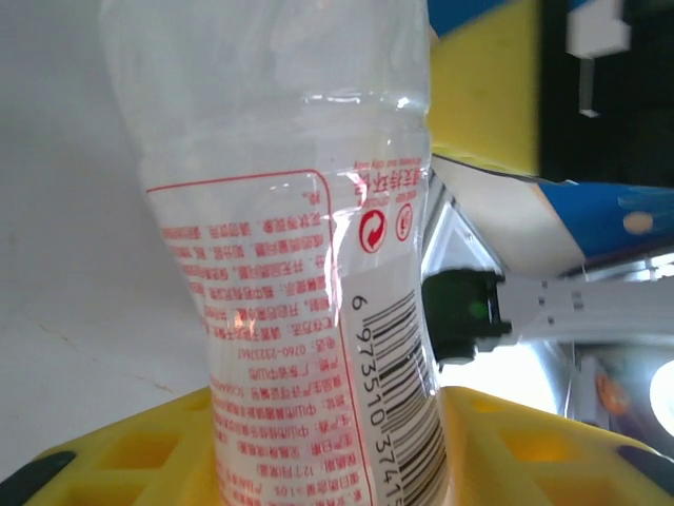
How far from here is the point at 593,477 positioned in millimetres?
57

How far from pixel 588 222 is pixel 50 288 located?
0.662 meters

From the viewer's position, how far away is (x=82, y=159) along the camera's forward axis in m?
0.320

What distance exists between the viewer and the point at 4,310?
10.32 inches

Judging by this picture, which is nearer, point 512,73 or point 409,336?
point 409,336

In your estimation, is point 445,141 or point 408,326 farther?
point 445,141

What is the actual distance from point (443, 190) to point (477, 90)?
57.7 cm

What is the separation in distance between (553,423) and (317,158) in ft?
0.198

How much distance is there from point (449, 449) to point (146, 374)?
28.5cm

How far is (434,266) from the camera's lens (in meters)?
0.599

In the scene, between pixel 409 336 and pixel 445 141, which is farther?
pixel 445 141

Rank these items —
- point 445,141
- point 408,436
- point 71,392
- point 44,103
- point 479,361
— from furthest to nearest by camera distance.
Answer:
point 479,361
point 44,103
point 71,392
point 445,141
point 408,436

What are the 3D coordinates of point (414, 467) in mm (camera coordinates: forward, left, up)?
(63, -12, -33)

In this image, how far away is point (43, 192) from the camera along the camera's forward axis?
0.296 metres

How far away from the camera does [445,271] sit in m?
0.394

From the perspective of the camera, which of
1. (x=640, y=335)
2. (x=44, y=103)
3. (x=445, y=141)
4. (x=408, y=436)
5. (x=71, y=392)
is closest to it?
(x=408, y=436)

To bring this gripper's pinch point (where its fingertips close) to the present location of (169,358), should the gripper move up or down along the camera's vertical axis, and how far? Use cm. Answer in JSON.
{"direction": "down", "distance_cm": 4.8}

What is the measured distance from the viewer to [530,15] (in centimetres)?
12.7

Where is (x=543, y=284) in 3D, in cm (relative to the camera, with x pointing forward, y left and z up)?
(37.5, -18.8, -2.9)

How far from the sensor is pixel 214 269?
5.6cm

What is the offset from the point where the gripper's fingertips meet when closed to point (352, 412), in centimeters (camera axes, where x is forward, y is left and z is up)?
(-3.6, 0.0, 1.3)

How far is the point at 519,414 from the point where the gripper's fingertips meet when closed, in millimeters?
37

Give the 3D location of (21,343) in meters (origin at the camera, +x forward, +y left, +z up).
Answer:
(0.263, 0.203, -0.058)

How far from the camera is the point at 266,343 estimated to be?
0.055 metres

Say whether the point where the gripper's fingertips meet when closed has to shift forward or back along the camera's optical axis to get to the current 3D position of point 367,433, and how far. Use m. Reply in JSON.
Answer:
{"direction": "back", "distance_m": 0.035}

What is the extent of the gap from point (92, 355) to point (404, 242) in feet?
0.977

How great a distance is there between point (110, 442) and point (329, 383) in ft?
0.129
